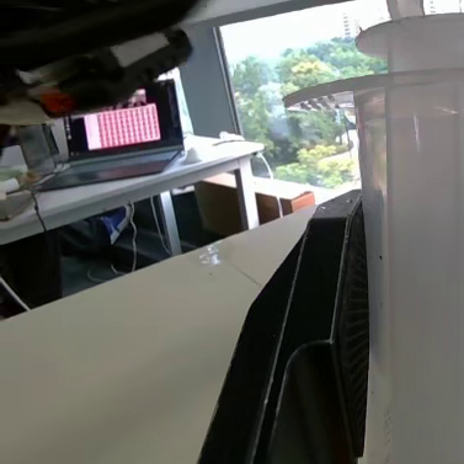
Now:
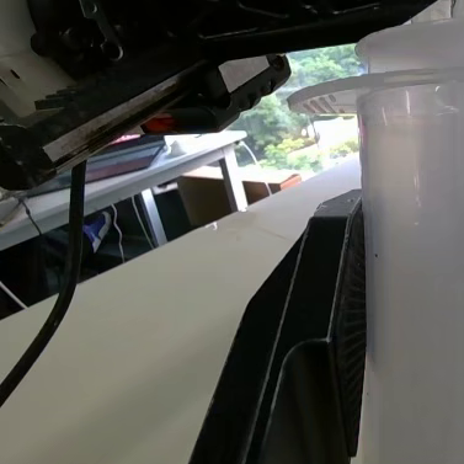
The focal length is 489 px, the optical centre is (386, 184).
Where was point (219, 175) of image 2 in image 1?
[233, 184]
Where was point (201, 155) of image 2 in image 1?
[216, 164]
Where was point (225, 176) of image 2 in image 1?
[239, 186]
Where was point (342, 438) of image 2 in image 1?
on the gripper
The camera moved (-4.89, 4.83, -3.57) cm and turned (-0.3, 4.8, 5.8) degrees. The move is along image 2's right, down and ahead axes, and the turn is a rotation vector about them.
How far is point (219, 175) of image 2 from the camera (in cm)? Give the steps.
Same point in image 1: (233, 184)
Lens distortion: small
Without the rotation = (233, 184) rotated by (0.3, -4.8, -5.8) degrees = (187, 199)
Disparity in x = 187 − 219 = -32 px
Pixels from centre = 187 − 386 = -199 px
Depth = (focal length × move right − pixels from centre × move ahead) / disparity = (489 × (-4.89) − (-199) × (-3.57)) / (-32) = (-2391.21 − 710.43) / (-32) = -3101.64 / (-32) = 96.9 cm
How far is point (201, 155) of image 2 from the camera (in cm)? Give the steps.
Same point in image 1: (216, 164)
Lens distortion: small
Without the rotation = (216, 164) rotated by (0.3, -4.8, -5.8) degrees = (167, 181)
Disparity in x = 167 − 201 = -34 px
Pixels from centre = 167 − 386 = -219 px
Depth = (focal length × move right − pixels from centre × move ahead) / disparity = (489 × (-4.89) − (-219) × (-3.57)) / (-34) = (-2391.21 − 781.83) / (-34) = -3173.04 / (-34) = 93.3 cm
